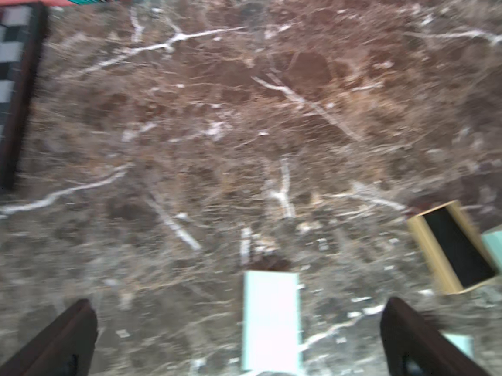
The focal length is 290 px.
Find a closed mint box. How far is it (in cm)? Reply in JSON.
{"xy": [270, 319], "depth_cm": 28.2}
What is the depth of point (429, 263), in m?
0.322
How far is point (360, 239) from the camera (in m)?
0.335
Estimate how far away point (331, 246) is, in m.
0.333
